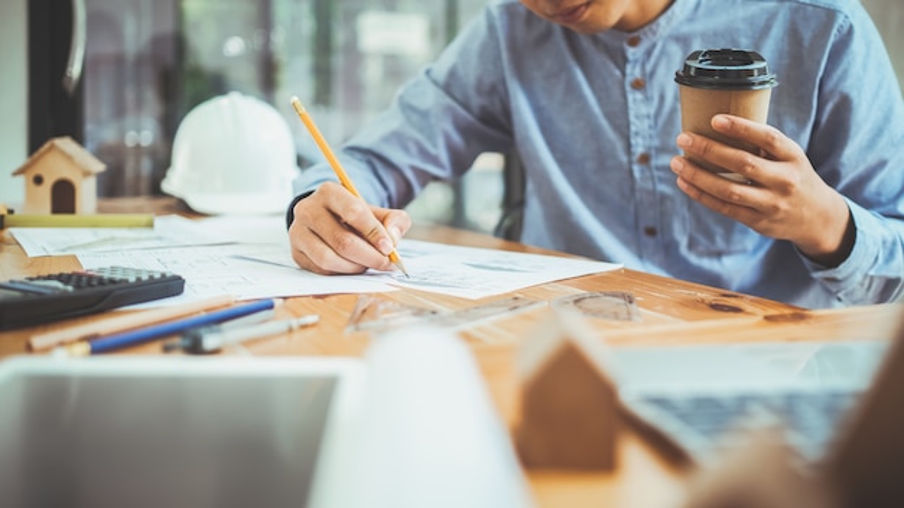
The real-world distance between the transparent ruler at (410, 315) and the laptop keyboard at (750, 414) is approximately 36 cm.
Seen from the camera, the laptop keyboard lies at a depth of 57 cm.
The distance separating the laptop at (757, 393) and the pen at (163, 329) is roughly 42 cm.
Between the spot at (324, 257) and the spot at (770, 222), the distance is 45 cm.
